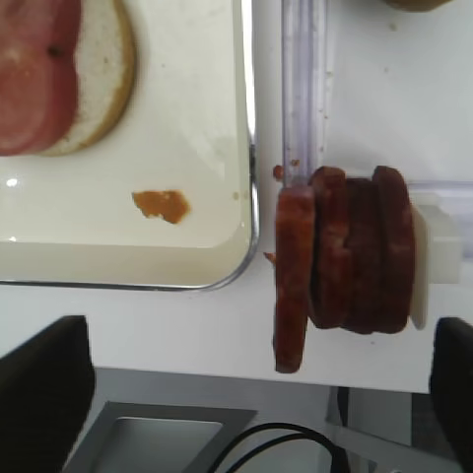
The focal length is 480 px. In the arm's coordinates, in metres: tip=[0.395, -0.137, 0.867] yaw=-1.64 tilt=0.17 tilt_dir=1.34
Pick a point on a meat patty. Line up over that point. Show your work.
Meat patty: pixel (296, 201)
Where the gripper would land: (273, 312)
Error right in the picture ≈ 0.003 m
Error up in the picture ≈ 0.026 m
Picture right, in the arm's axes = (cos(yaw), sin(yaw)) = (cos(-1.64), sin(-1.64)) = (-0.069, -0.998)
Picture up, in the arm's axes = (-sin(yaw), cos(yaw)) = (0.998, -0.069)
Move = error right · picture right + error up · picture up = 0.003 · (-0.069, -0.998) + 0.026 · (0.998, -0.069) = (0.026, -0.005) m
Target = tip + move = (0.395, -0.137) + (0.026, -0.005) = (0.421, -0.142) m
Length of the move = √(0.026² + (-0.005)²) = 0.026 m
Lined up already (within 0.02 m)? 0.026 ≥ 0.02, so no
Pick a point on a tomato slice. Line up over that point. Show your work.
Tomato slice: pixel (11, 81)
Where the gripper would land: (273, 312)
Error right in the picture ≈ -0.111 m
Error up in the picture ≈ 0.057 m
Picture right, in the arm's axes = (cos(yaw), sin(yaw)) = (cos(-1.64), sin(-1.64)) = (-0.069, -0.998)
Picture up, in the arm's axes = (-sin(yaw), cos(yaw)) = (0.998, -0.069)
Move = error right · picture right + error up · picture up = -0.111 · (-0.069, -0.998) + 0.057 · (0.998, -0.069) = (0.065, 0.107) m
Target = tip + move = (0.395, -0.137) + (0.065, 0.107) = (0.460, -0.030) m
Length of the move = √(0.065² + 0.107²) = 0.125 m
Lined up already (within 0.02 m)? 0.125 ≥ 0.02, so no
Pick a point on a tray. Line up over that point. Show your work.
Tray: pixel (31, 219)
Where the gripper would land: (273, 312)
Error right in the picture ≈ -0.128 m
Error up in the picture ≈ -0.008 m, ignoring height (the point only appears above the landing spot because of the viewpoint)
Picture right, in the arm's axes = (cos(yaw), sin(yaw)) = (cos(-1.64), sin(-1.64)) = (-0.069, -0.998)
Picture up, in the arm's axes = (-sin(yaw), cos(yaw)) = (0.998, -0.069)
Move = error right · picture right + error up · picture up = -0.128 · (-0.069, -0.998) + (-0.008) · (0.998, -0.069) = (0.001, 0.128) m
Target = tip + move = (0.395, -0.137) + (0.001, 0.128) = (0.396, -0.009) m
Length of the move = √(0.001² + 0.128²) = 0.128 m
Lined up already (within 0.02 m)? 0.128 ≥ 0.02, so no
